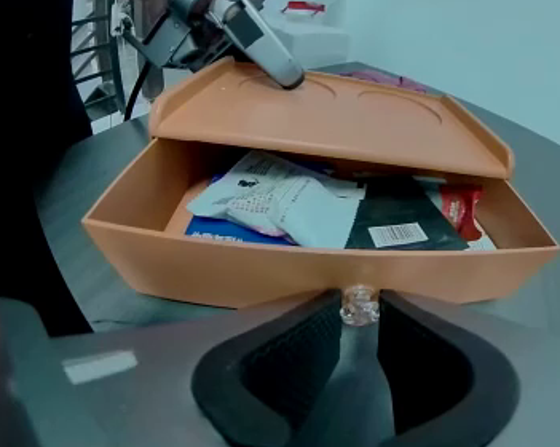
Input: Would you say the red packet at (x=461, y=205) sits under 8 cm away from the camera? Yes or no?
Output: no
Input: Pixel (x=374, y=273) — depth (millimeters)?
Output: ~109 mm
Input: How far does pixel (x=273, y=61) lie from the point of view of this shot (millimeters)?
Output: ~177 mm
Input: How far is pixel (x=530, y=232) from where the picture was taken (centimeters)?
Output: ~10.1 cm
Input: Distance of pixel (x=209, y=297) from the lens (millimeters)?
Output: ~143 mm
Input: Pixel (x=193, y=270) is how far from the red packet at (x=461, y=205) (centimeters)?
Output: ~17.3 cm
